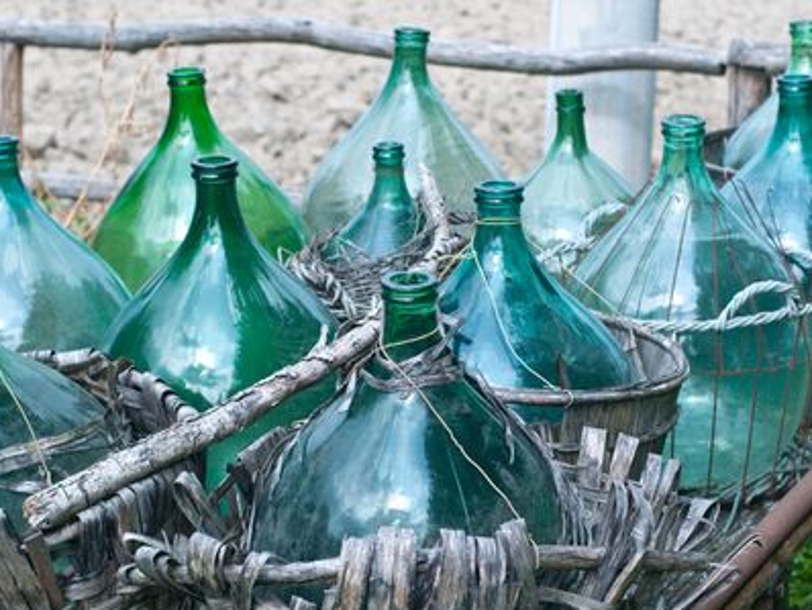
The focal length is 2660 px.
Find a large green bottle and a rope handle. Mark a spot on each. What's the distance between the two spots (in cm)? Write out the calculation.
Large green bottle: pixel (696, 286), depth ≈ 383.4 cm
Rope handle: pixel (759, 290), depth ≈ 378.5 cm
Offset across the image ≈ 8.4 cm
Depth offset = 383.4 − 378.5 = 4.9 cm
Distance = √(offset across the image² + depth offset²) = √(8.4² + 4.9²) = 9.7 cm
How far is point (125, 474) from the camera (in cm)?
309.0
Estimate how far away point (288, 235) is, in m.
4.204
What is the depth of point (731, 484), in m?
3.846
